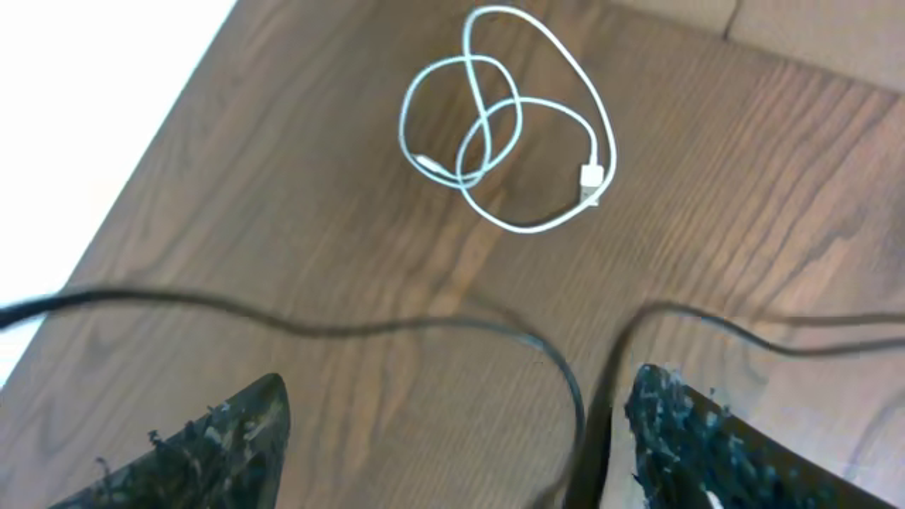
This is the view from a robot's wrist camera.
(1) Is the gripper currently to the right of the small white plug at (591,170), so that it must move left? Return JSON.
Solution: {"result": false}
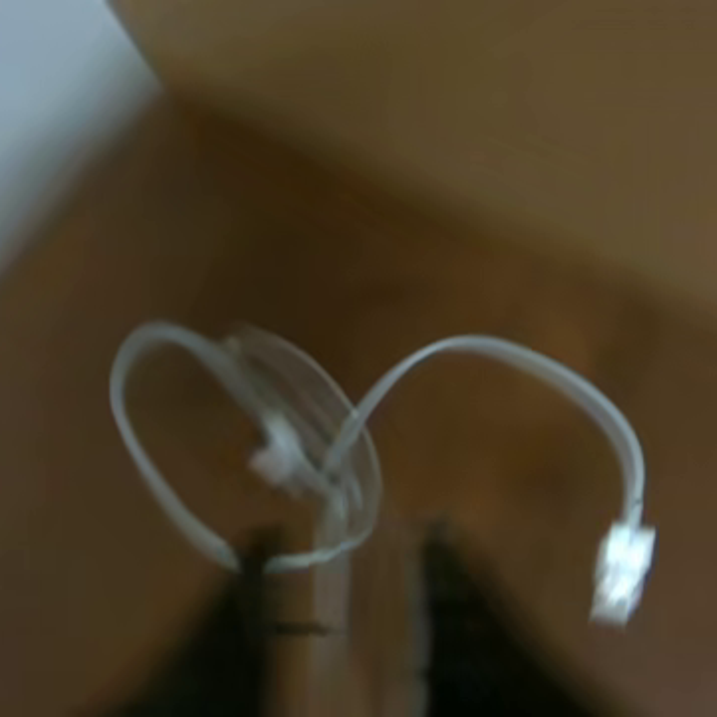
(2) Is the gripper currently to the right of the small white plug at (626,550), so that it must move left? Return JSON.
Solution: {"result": false}
